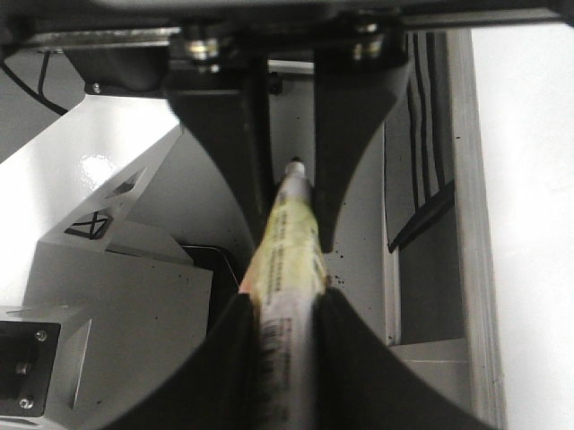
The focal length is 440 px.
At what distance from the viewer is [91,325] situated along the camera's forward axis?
544mm

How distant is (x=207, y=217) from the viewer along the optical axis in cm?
119.3

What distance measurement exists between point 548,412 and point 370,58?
235mm

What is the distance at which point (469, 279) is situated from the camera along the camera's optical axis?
0.944ft

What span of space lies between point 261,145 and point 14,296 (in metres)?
0.43

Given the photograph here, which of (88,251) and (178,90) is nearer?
(178,90)

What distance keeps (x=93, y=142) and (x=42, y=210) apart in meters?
0.09

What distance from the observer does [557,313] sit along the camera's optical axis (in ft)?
0.81

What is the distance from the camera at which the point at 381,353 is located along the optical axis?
0.272 ft

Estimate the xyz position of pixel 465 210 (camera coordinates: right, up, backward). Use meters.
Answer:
(0.120, -0.004, -0.301)

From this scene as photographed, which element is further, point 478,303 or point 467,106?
point 467,106

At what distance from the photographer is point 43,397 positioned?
33.7 centimetres

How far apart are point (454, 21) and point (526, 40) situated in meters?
0.24

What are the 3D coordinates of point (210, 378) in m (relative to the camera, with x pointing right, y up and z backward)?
(-0.013, -0.029, -0.074)

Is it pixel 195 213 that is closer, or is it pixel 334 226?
pixel 334 226

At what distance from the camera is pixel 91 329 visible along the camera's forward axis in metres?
0.54

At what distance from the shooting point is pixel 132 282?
0.64 metres
